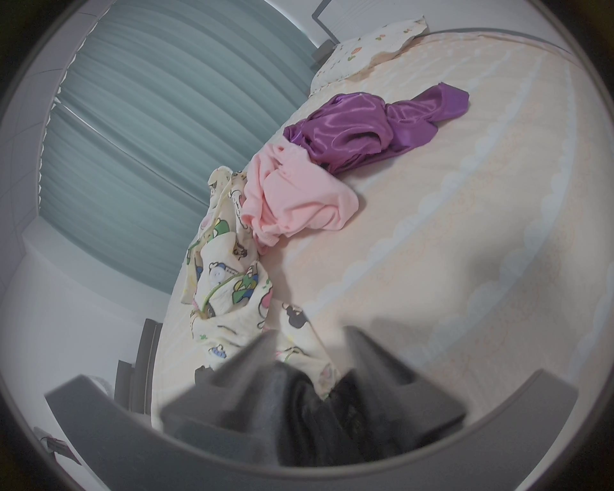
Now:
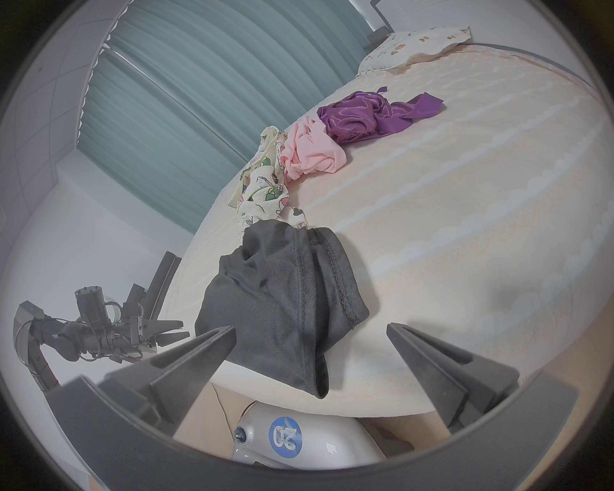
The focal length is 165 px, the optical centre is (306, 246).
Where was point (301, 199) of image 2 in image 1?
[292, 283]
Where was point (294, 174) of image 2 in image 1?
[269, 238]
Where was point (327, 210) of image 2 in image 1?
[361, 320]
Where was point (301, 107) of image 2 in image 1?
[257, 140]
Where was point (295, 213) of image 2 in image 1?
[294, 321]
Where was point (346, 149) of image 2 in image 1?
[348, 182]
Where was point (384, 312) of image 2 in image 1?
out of view
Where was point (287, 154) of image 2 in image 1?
[251, 210]
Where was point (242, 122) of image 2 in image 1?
[199, 167]
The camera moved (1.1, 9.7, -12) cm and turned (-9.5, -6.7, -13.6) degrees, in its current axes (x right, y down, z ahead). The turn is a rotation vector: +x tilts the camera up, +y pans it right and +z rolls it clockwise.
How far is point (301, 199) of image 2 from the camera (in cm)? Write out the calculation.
Match in image 1: (292, 283)
Lens distortion: small
Without the rotation = (292, 283) rotated by (9.5, 6.7, 13.6) degrees = (306, 253)
Shift in y = 253 − 199 = 54 px
Pixels from centre = 253 − 246 = 7 px
Depth = (focal length × move down − pixels from centre × move ahead) ÷ shift = (165 × 9.7 − 7 × (-12)) ÷ 54 = (1600.5 − (-84)) ÷ 54 = 1684.5 ÷ 54 = 31.2 cm
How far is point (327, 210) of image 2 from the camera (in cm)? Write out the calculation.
Match in image 1: (361, 320)
Lens distortion: too large to triangulate
Depth ≈ 23.7 cm
